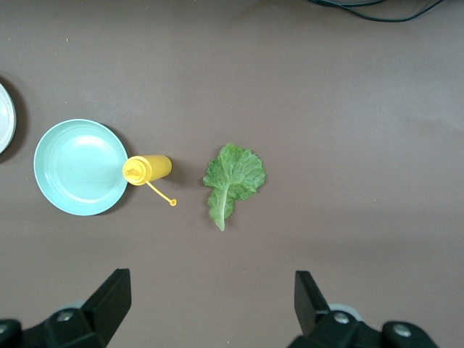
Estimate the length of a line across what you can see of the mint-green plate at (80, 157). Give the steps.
Real size ≈ 19.8 cm
Edge pixels: (80, 119), (80, 214)
Size in the image = 214 − 119 = 95 px
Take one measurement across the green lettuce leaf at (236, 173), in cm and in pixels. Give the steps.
Real size ≈ 13.8 cm
Edge pixels: (209, 205), (253, 154)
Size in the image = √((253 − 209)² + (205 − 154)²) = 67 px
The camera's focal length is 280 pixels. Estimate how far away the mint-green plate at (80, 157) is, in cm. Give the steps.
Depth = focal length × real size / size in the image = 280 × 19.8 / 95 = 58.4 cm
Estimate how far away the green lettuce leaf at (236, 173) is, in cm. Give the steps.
Depth = focal length × real size / size in the image = 280 × 13.8 / 67 = 57.7 cm
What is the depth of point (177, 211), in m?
0.600
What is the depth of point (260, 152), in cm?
58.4
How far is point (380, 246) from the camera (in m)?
0.596
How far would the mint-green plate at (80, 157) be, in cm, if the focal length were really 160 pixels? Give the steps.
Depth = focal length × real size / size in the image = 160 × 19.8 / 95 = 33.3 cm
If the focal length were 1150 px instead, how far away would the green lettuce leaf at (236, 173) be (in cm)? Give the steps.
Depth = focal length × real size / size in the image = 1150 × 13.8 / 67 = 236.9 cm
